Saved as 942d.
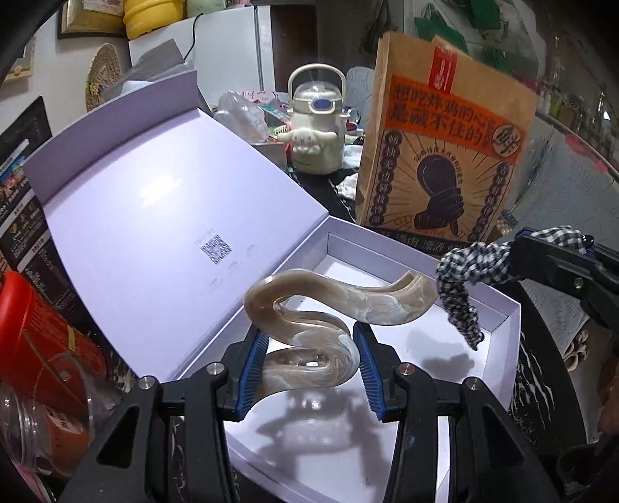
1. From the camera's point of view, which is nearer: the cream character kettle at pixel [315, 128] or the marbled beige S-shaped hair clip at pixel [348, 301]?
The marbled beige S-shaped hair clip.
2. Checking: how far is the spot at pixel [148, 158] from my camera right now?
Roughly 17.8 cm.
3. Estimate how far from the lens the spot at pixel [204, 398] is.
Roughly 6.0 cm.
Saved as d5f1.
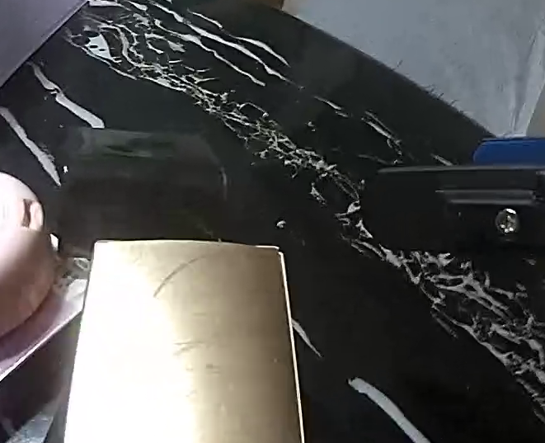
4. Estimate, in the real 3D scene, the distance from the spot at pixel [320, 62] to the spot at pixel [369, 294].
Roughly 16.5 cm.
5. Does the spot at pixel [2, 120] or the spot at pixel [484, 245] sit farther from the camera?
The spot at pixel [2, 120].
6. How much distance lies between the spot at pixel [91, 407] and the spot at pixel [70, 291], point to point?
Roughly 4.8 cm.
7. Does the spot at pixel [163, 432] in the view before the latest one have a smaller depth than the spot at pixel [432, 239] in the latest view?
Yep.
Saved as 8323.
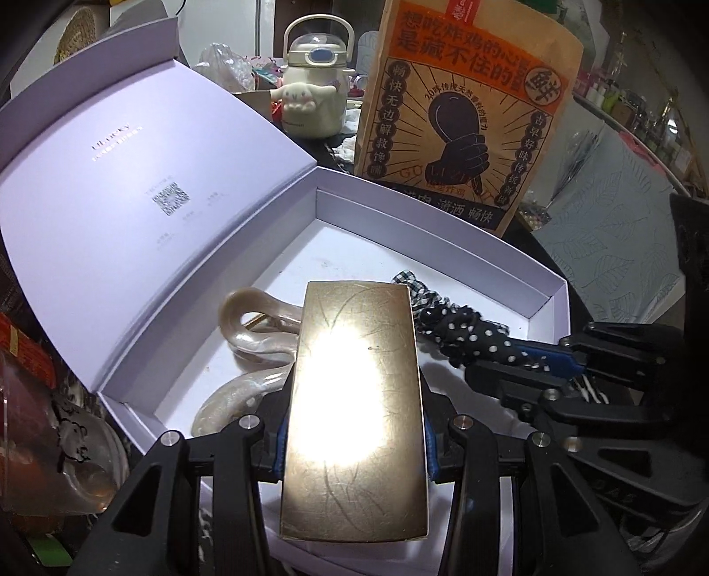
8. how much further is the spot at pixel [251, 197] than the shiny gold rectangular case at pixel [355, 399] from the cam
Roughly 7.6 cm.
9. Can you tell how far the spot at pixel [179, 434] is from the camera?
Roughly 6.5 cm.
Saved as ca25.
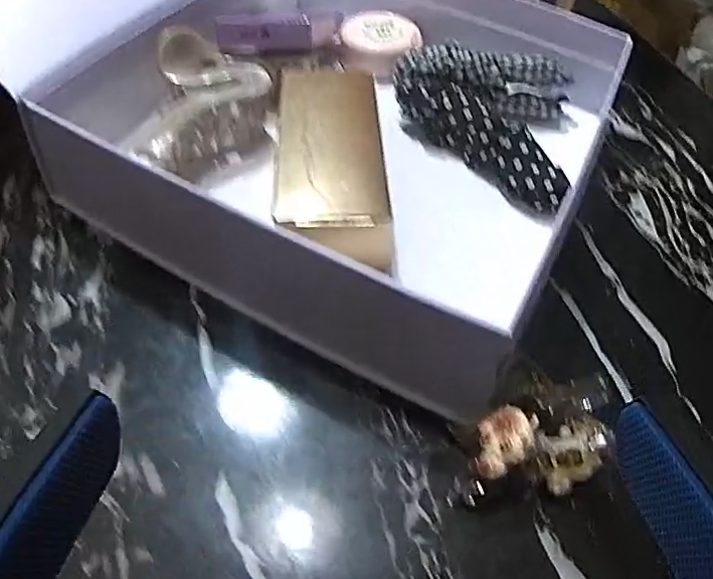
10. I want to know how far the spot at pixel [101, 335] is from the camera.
Roughly 23.3 cm.
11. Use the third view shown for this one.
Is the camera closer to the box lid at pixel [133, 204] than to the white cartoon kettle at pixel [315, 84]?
Yep.
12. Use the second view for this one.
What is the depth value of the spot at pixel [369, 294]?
Roughly 16.4 cm.
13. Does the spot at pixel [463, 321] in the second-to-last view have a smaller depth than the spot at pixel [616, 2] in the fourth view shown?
Yep.
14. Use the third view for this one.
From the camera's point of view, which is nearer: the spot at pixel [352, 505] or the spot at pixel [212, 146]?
The spot at pixel [352, 505].
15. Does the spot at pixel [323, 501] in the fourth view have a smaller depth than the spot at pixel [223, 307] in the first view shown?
Nope.
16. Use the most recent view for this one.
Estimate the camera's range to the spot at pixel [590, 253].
Roughly 27.2 cm.
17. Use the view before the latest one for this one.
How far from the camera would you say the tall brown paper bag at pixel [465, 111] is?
Roughly 14.9 cm.
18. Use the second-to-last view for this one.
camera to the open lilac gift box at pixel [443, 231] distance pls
Roughly 19.3 cm.
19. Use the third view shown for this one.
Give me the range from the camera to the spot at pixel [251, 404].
Roughly 12.1 cm.
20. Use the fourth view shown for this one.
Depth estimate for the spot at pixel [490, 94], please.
Roughly 31.2 cm.
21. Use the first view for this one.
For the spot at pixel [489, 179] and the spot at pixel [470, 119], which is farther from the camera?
The spot at pixel [489, 179].
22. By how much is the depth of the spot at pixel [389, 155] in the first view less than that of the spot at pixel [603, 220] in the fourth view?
11.0 cm.
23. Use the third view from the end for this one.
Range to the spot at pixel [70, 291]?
Roughly 12.3 cm.
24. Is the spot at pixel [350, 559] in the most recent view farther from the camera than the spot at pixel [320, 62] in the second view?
Nope.
